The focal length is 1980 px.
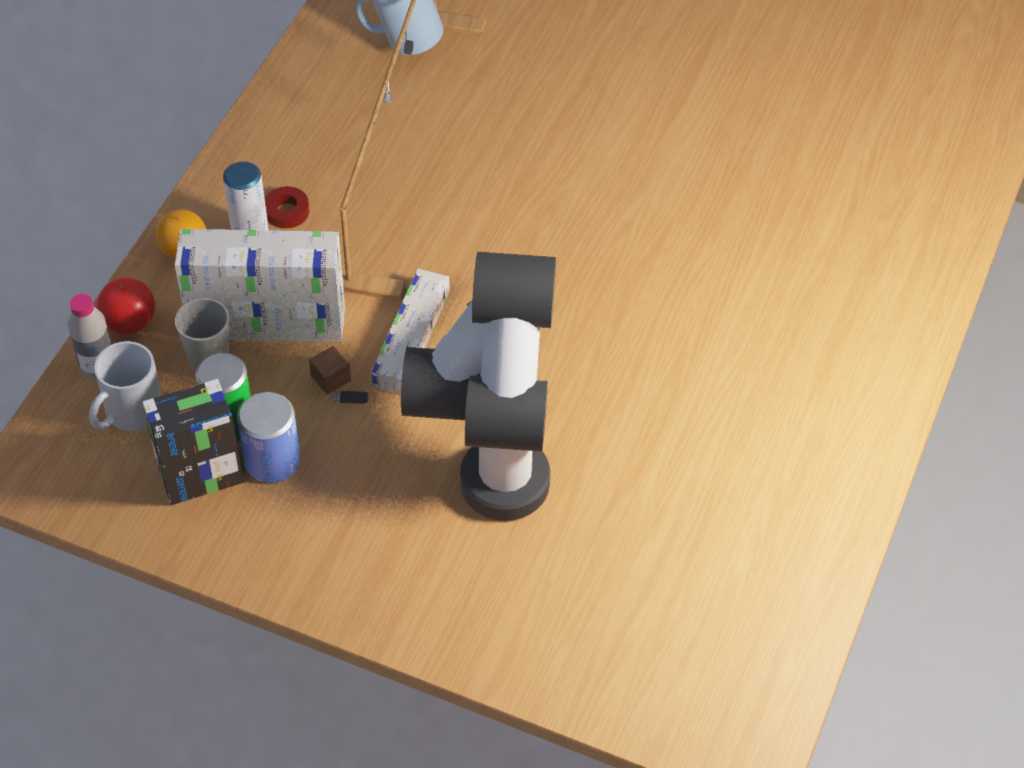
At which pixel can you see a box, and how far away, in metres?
(266, 281), 2.651 metres

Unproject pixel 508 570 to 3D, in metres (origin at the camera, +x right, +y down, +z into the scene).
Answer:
(-0.004, 0.240, 2.543)

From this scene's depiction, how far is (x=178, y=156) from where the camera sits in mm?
4196

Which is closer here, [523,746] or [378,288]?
[378,288]

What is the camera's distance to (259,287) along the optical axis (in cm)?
266.2

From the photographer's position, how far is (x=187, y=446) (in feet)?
8.226

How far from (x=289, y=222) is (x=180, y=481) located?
1.597ft

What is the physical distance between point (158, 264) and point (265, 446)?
0.430 meters

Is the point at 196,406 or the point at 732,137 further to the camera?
the point at 732,137

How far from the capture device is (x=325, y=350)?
106.25 inches

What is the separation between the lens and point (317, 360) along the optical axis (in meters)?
2.689

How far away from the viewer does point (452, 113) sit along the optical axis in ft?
9.911

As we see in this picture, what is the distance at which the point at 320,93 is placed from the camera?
304.2cm

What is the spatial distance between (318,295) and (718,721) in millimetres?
782

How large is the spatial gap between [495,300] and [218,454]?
42.6 cm

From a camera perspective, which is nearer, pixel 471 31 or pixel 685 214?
pixel 685 214

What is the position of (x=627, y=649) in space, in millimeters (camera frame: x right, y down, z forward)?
(145, 332, 2478)

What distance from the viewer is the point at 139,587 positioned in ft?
11.723
